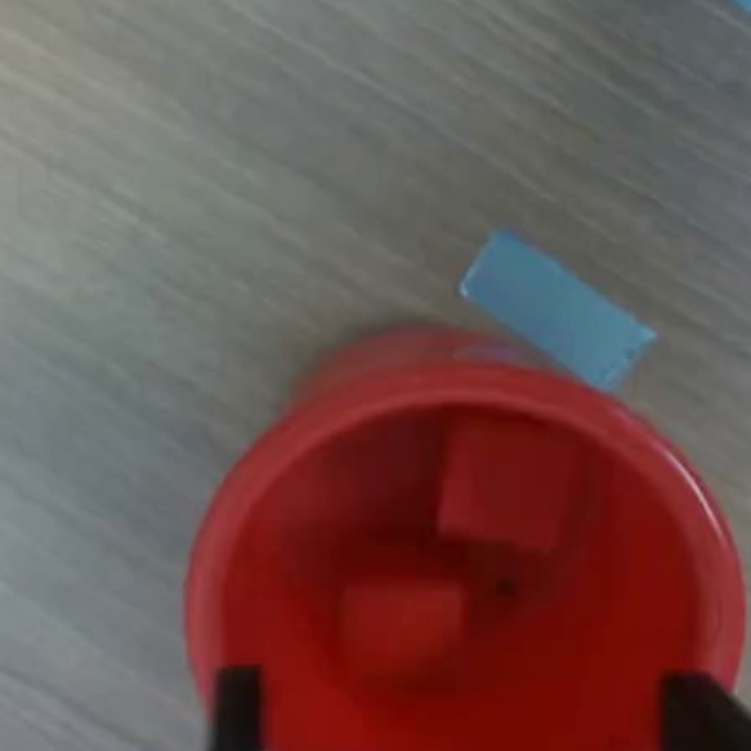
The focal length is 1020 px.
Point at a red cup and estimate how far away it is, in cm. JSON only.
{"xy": [465, 569], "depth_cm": 24.5}
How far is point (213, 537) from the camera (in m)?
0.175
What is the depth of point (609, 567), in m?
0.218
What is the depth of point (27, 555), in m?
0.264
